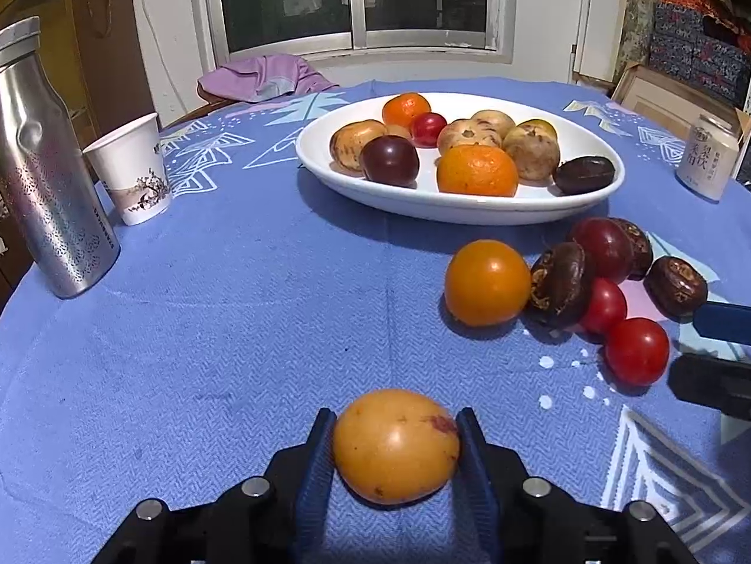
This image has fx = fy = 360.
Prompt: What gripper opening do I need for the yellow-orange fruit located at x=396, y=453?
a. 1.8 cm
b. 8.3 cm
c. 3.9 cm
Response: c. 3.9 cm

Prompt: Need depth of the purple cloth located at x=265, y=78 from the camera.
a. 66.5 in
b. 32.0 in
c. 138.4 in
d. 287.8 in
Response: b. 32.0 in

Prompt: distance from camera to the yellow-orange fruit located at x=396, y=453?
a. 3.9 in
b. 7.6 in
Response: a. 3.9 in

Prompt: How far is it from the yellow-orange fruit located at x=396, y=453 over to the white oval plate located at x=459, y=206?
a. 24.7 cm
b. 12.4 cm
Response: b. 12.4 cm

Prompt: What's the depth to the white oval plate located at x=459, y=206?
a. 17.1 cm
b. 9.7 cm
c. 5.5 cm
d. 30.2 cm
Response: a. 17.1 cm

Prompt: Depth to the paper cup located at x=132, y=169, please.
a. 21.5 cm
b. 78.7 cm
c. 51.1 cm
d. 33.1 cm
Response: a. 21.5 cm

